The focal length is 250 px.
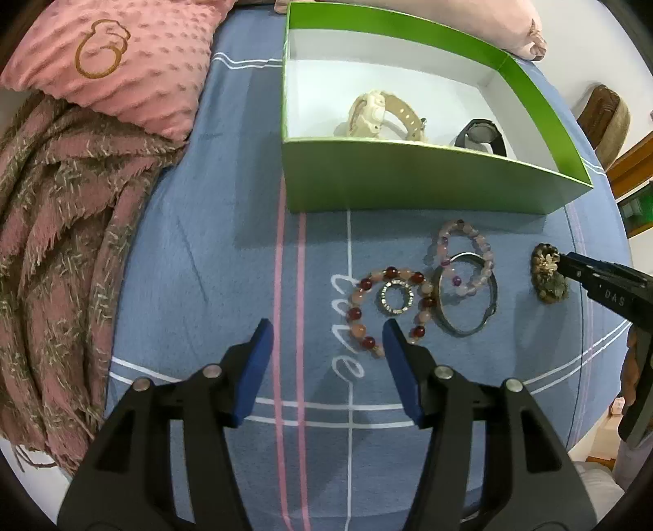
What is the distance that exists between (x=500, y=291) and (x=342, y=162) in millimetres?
158

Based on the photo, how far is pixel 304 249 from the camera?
0.158 metres

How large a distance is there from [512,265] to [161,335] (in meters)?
0.275

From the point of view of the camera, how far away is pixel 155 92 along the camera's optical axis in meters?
0.119

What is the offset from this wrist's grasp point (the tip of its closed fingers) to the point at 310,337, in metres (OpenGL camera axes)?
(-0.009, -0.011, -0.015)

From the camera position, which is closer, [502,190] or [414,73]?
[502,190]

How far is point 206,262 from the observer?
0.491 feet

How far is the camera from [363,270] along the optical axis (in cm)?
15.8

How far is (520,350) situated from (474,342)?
58mm

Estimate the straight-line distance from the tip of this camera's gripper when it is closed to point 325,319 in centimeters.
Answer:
1.8

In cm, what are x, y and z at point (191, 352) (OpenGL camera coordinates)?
(-8.6, -5.8, -13.5)

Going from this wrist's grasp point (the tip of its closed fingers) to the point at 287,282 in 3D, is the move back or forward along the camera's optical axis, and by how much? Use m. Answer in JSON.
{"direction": "forward", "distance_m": 0.021}

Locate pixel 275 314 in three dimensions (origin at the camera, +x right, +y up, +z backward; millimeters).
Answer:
(-31, -33, -146)

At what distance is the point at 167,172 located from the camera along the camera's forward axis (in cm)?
16.0

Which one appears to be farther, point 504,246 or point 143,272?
point 504,246

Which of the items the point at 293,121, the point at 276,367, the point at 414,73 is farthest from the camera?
the point at 414,73

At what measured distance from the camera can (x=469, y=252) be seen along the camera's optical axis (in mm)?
164

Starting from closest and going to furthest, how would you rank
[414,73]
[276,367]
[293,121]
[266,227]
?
1. [276,367]
2. [266,227]
3. [293,121]
4. [414,73]

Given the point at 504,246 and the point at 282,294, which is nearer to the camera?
the point at 282,294

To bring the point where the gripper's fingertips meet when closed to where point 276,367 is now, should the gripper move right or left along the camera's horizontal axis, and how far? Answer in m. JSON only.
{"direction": "left", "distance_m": 0.030}

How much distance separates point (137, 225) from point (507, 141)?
374mm

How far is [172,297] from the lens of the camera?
0.464 ft

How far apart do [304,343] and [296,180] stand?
9.3 cm

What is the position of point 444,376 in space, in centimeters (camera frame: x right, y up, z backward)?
(3.8, -3.8, -6.9)

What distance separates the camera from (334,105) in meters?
0.190

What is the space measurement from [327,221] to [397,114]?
117 millimetres

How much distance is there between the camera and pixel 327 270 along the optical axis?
0.156m
